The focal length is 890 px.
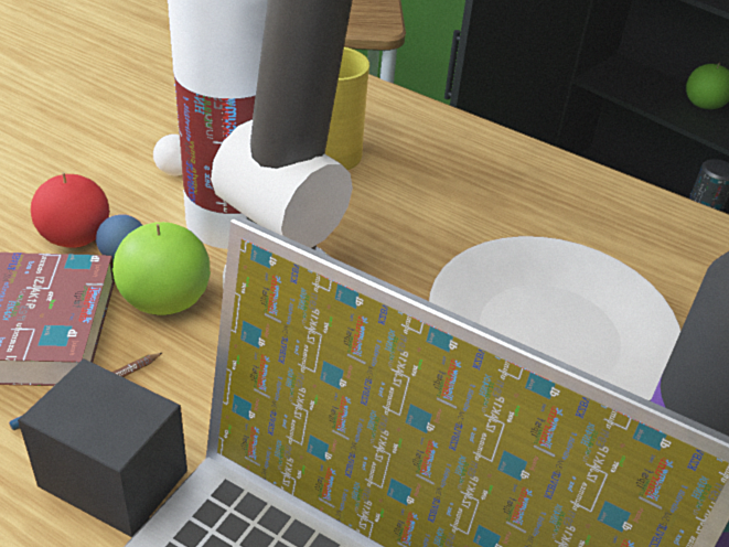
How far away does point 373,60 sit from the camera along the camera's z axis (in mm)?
2170

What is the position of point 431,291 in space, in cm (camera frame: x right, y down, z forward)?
(5.6, 1.5, 74.5)

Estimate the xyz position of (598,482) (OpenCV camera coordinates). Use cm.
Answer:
(12.3, 11.0, 46.6)

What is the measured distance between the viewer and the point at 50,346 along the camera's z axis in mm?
664

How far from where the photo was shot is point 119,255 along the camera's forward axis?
2.303 feet

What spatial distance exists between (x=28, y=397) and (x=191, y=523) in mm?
175

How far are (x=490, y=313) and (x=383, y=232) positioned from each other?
14.0 centimetres

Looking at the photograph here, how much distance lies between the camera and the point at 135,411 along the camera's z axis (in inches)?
22.36

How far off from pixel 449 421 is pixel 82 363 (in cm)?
25.5

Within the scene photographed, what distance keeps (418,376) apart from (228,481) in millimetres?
182

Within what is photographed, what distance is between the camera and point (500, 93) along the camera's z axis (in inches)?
59.72

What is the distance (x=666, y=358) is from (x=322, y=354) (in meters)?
0.324

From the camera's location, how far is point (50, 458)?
569mm

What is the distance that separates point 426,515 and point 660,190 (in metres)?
0.522

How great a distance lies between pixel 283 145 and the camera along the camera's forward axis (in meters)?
0.626

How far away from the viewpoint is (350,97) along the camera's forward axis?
2.785 feet

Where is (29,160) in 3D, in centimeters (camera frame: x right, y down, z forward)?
(-33.0, -11.1, 88.2)

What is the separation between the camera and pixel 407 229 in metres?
0.841
